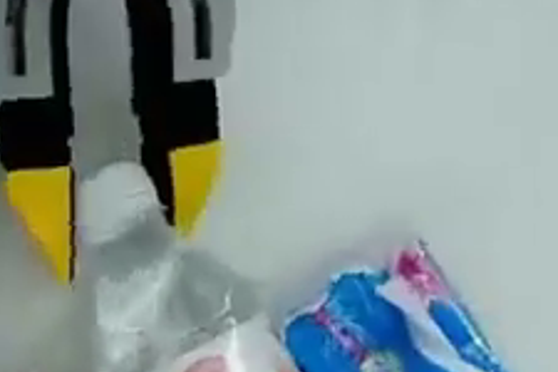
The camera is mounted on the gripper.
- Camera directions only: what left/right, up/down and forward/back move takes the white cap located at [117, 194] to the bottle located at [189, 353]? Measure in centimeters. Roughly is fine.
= right: 3, down: 5, back: 2
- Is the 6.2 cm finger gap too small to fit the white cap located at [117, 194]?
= no
